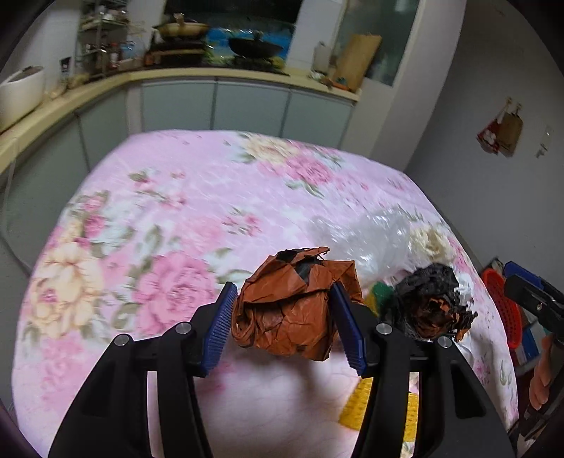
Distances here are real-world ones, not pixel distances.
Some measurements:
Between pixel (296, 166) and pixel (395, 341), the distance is 30.9 cm.
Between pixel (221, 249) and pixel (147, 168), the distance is 17.2 cm.
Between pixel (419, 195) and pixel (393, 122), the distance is 67.6 cm.
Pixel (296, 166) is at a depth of 33.6 cm.
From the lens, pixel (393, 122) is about 85.1 cm away.
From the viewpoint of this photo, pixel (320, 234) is 24.8 cm away.
